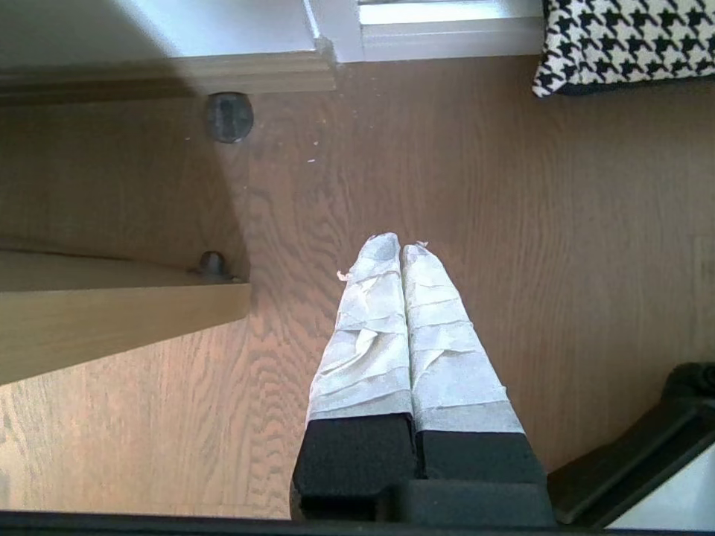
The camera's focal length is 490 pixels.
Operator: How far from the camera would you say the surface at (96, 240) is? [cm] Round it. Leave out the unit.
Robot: 59
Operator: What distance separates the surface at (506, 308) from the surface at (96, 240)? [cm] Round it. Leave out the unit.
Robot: 50
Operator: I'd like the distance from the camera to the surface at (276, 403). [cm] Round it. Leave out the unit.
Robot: 58
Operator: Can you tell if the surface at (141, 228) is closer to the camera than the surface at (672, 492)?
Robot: No
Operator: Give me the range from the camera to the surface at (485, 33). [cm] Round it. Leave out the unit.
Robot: 53
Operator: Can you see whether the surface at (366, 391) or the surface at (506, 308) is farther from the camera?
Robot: surface at (506, 308)
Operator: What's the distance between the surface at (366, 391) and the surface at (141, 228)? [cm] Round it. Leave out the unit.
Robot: 57
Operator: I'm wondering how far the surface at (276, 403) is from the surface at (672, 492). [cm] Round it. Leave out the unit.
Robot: 40
